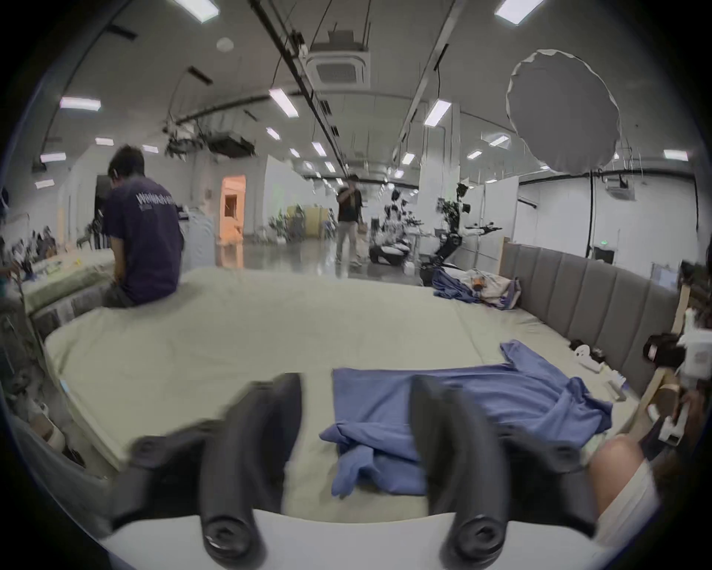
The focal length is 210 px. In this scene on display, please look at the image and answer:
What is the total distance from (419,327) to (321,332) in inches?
12.97

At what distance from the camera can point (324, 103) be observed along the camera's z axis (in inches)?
204.01

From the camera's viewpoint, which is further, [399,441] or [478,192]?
[478,192]

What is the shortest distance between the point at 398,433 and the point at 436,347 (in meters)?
0.346

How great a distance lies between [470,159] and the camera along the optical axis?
232.27 inches

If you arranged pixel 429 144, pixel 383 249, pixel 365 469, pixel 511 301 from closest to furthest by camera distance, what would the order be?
1. pixel 365 469
2. pixel 511 301
3. pixel 383 249
4. pixel 429 144

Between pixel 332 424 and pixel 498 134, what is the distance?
340.72 inches

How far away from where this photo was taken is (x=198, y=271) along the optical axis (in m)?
1.091

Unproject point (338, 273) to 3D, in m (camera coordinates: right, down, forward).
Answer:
(-0.294, -0.216, 3.547)

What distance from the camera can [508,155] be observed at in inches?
212.04

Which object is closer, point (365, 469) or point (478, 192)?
point (365, 469)

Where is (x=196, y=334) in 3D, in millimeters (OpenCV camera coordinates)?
(-455, 137, 479)

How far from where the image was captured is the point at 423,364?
485mm

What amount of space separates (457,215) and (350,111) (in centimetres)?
593.0

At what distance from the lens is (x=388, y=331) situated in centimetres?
64.7

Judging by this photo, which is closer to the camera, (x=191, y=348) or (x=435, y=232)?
(x=191, y=348)

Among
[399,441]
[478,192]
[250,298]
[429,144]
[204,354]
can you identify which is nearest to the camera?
[399,441]

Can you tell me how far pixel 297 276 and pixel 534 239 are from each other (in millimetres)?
9528

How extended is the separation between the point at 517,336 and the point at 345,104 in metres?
7.663

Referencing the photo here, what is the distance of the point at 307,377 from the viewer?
0.407 m

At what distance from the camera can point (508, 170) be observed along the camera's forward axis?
584.9 cm

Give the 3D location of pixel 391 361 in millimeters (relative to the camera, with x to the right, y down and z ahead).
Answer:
(86, 184, 491)

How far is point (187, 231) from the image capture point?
2.142 m
